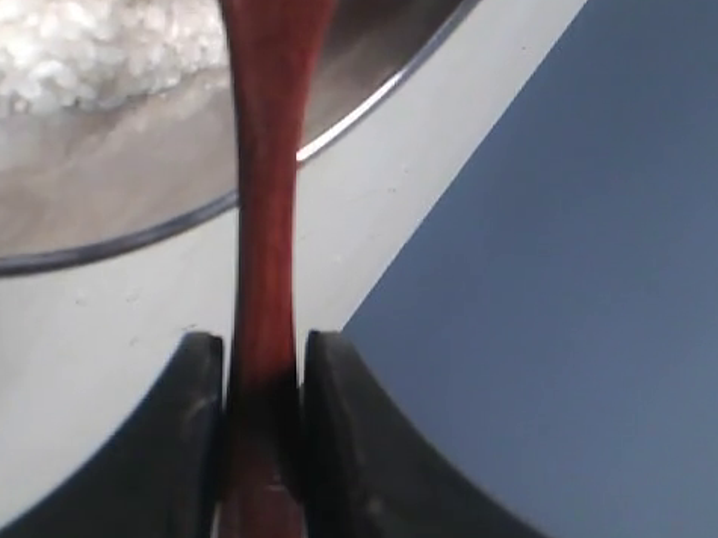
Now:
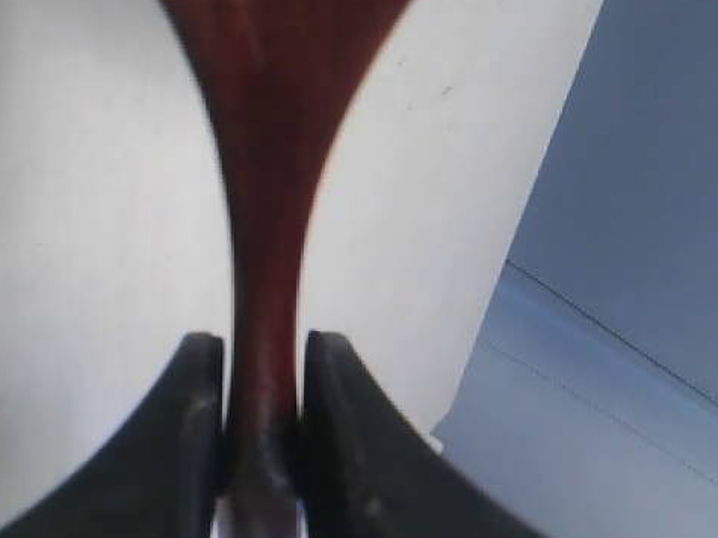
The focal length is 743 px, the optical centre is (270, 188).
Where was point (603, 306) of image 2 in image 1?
hidden
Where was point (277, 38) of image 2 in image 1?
moved
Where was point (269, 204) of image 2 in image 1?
moved
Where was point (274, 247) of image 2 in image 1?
moved
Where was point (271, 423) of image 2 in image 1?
moved
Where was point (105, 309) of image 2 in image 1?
out of view
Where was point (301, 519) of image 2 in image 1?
moved
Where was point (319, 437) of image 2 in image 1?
on the gripper
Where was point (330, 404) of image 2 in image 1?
on the gripper
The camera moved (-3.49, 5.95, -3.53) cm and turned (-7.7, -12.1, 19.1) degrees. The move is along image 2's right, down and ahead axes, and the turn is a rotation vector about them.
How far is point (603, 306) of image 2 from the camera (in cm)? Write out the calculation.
Match in image 1: hidden, so can't triangulate
Depth by eye ≈ 88.1 cm
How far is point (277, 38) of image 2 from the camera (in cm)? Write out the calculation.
Match in image 1: it moved, so can't triangulate
Depth by eye ≈ 7.8 cm
